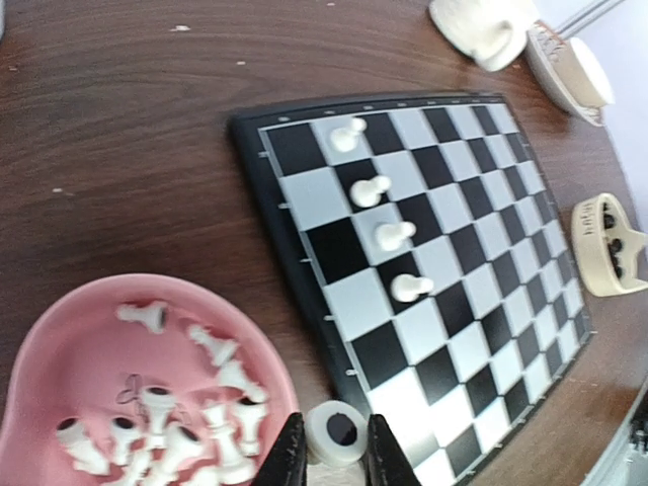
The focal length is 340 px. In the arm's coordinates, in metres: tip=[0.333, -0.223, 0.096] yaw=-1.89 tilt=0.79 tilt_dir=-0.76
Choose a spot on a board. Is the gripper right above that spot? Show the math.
Board: at (458, 363)
Where the gripper would land: (337, 429)
Offset right in the picture ≈ 0.117 m
Offset up in the picture ≈ 0.011 m
Picture right, in the arm's axes = (cos(yaw), sin(yaw)) = (cos(-1.89), sin(-1.89)) = (-0.314, -0.949)
Picture up, in the arm's axes = (-sin(yaw), cos(yaw)) = (0.949, -0.314)
Move = offset right × picture right + offset up × picture up = 0.117 × (-0.314, -0.949) + 0.011 × (0.949, -0.314) = (-0.026, -0.114) m
Goal = tip + move = (0.333, -0.223) + (-0.026, -0.114) = (0.307, -0.337) m
Distance to move = √((-0.026)² + (-0.114)²) = 0.117 m
Lined up (within 0.02 m)? 0.117 ≥ 0.02, so no
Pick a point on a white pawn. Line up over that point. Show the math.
White pawn: at (408, 286)
Where the gripper would land: (337, 429)
Offset right in the picture ≈ 0.072 m
Offset up in the picture ≈ 0.059 m
Picture right, in the arm's axes = (cos(yaw), sin(yaw)) = (cos(-1.89), sin(-1.89)) = (-0.314, -0.949)
Picture up, in the arm's axes = (-sin(yaw), cos(yaw)) = (0.949, -0.314)
Move = offset right × picture right + offset up × picture up = 0.072 × (-0.314, -0.949) + 0.059 × (0.949, -0.314) = (0.033, -0.087) m
Goal = tip + move = (0.333, -0.223) + (0.033, -0.087) = (0.366, -0.310) m
Distance to move = √(0.033² + (-0.087)²) = 0.093 m
Already lined up (within 0.02 m)? 0.093 ≥ 0.02, so no
